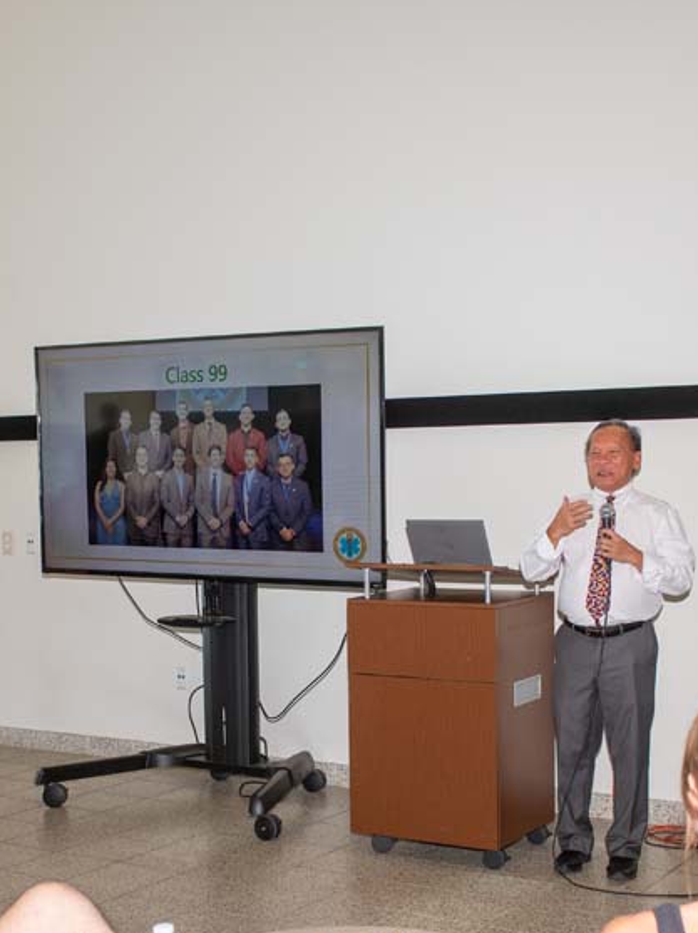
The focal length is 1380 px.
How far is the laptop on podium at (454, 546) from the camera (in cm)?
529.3
